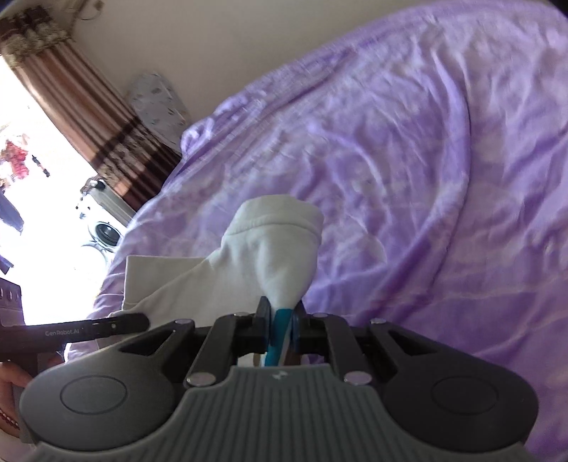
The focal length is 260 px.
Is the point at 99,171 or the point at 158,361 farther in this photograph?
the point at 99,171

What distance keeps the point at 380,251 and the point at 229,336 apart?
18.6 cm

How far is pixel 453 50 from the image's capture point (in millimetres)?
322

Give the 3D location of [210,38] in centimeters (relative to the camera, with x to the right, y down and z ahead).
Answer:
(-47.5, -136.7, 139.4)

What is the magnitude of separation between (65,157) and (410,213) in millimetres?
2516

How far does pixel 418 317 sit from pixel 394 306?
2.1 centimetres

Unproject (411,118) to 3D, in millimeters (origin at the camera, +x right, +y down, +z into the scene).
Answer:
(182, -166, 308)

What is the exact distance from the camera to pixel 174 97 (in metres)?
1.70

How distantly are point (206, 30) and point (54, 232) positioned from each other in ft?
7.20

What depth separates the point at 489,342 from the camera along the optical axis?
12.4 centimetres

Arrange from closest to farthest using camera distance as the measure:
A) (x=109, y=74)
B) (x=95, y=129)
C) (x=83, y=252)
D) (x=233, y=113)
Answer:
1. (x=233, y=113)
2. (x=95, y=129)
3. (x=109, y=74)
4. (x=83, y=252)

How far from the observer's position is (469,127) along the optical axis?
0.24 meters

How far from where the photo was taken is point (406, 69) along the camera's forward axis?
394 mm

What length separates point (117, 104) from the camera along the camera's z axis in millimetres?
1500

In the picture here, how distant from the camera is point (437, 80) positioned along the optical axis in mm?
312

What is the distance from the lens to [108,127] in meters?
1.39

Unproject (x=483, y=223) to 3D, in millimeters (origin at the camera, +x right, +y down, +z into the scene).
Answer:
(175, -13, 179)

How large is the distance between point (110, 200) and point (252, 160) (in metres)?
1.87

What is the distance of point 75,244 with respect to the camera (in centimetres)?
204.4

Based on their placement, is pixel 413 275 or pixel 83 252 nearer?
pixel 413 275

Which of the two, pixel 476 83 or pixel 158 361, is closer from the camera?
pixel 158 361

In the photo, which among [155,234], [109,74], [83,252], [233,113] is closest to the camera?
[155,234]

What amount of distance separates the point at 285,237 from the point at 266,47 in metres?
1.81
